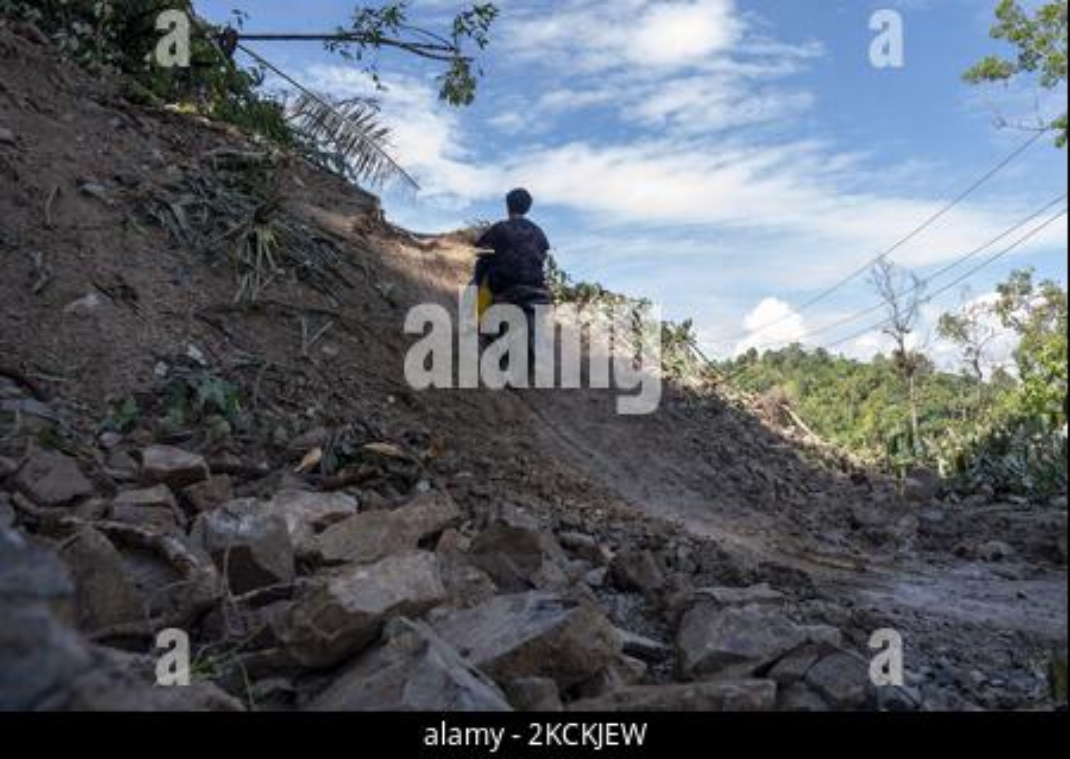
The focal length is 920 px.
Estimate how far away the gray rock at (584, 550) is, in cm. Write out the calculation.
Edges: (555, 537), (614, 556)
Real size ≈ 34.7 cm
Apparent size = √((614 − 555)² + (556 − 537)²) = 62 px
Depth = focal length × real size / apparent size = 920 × 34.7 / 62 = 514.9 cm
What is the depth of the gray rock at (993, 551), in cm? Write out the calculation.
Edges: (977, 551), (1014, 551)
Real size ≈ 28.0 cm
Apparent size = 1014 − 977 = 37 px
Depth = focal length × real size / apparent size = 920 × 28.0 / 37 = 696.2 cm
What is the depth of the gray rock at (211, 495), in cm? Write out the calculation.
Edges: (188, 503), (232, 481)
Real size ≈ 25.2 cm
Apparent size = √((232 − 188)² + (503 − 481)²) = 49 px
Depth = focal length × real size / apparent size = 920 × 25.2 / 49 = 473.1 cm
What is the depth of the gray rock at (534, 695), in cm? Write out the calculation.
Edges: (505, 692), (560, 692)
Real size ≈ 17.1 cm
Apparent size = 560 − 505 = 55 px
Depth = focal length × real size / apparent size = 920 × 17.1 / 55 = 286.0 cm
